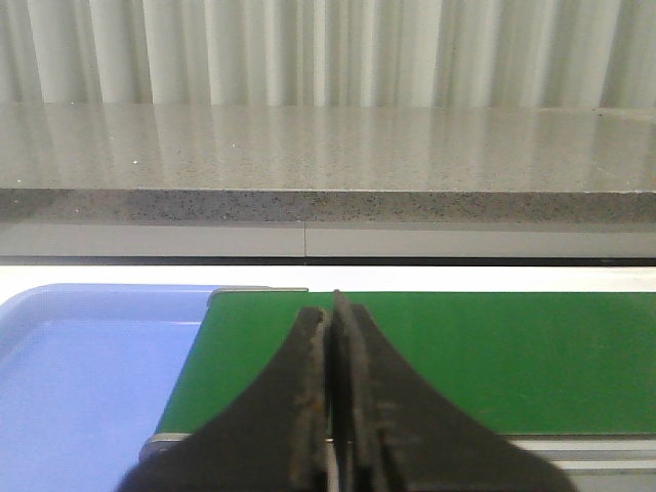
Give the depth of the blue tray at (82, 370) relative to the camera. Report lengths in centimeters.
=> About 41.5 cm.
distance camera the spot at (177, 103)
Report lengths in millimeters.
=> About 1063 mm.
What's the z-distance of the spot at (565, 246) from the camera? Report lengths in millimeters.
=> About 593 mm.
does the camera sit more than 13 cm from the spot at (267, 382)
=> No.
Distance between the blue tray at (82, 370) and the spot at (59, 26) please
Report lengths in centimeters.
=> About 84.7 cm.
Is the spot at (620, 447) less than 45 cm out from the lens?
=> Yes.
